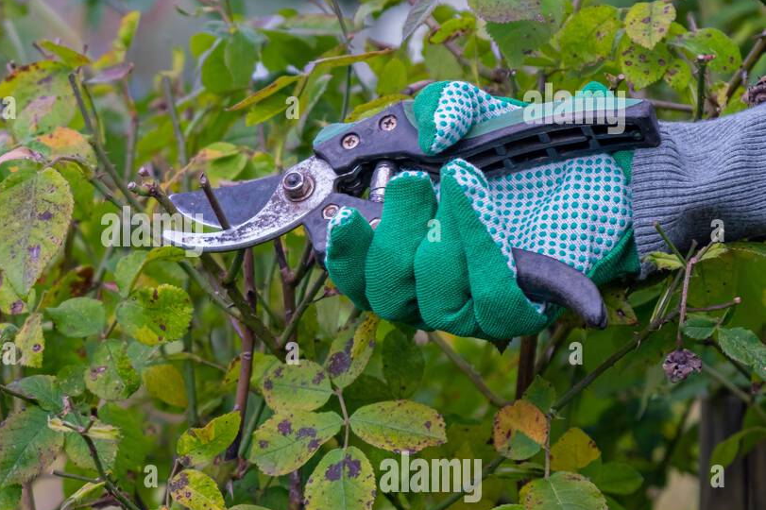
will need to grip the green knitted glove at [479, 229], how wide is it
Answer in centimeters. Close to 10.4 centimeters.
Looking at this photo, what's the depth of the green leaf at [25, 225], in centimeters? Maybe 69.6 centimeters.
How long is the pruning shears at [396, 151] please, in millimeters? Probably 200 millimeters.
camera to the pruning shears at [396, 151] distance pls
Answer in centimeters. Maybe 71.9 centimeters.
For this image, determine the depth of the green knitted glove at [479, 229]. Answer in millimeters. I'd estimate 682 millimeters.
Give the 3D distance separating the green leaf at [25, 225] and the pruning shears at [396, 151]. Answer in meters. About 0.156 meters apart.
